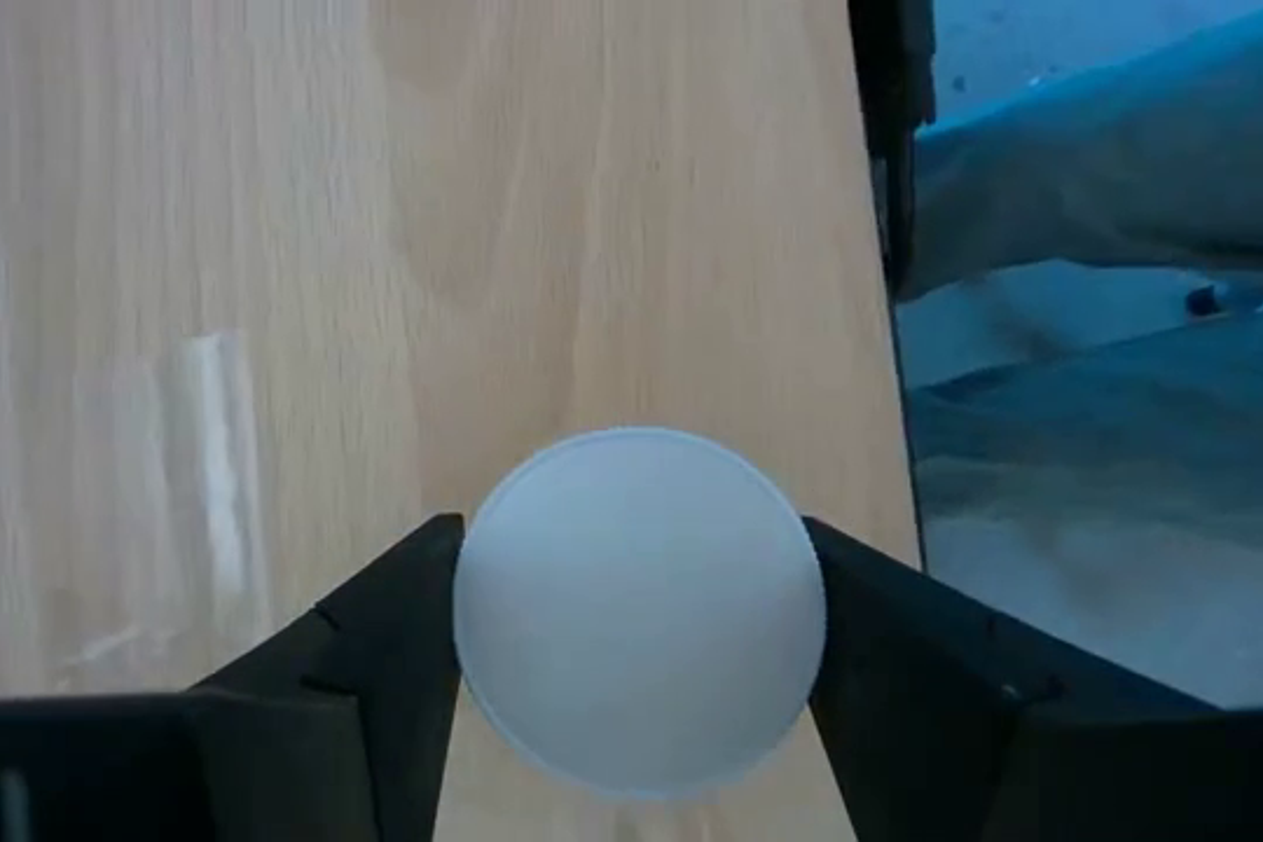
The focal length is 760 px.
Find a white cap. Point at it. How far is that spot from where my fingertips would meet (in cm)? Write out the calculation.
Where the fingertips would meet: at (628, 561), depth ≈ 11.0 cm
White cap: at (642, 609), depth ≈ 9.1 cm
Forward = object depth − fingertip depth = 9.1 − 11.0 = -1.9 cm
Right of the fingertips ≈ 0.0 cm
Down from the fingertips ≈ 0.3 cm
Total distance = √(forward² + right² + down²) = √((-1.9)² + 0.0² + 0.3²) = 1.9 cm
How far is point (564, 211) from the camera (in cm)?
16.4
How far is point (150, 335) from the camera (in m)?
0.163
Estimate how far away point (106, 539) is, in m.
0.162
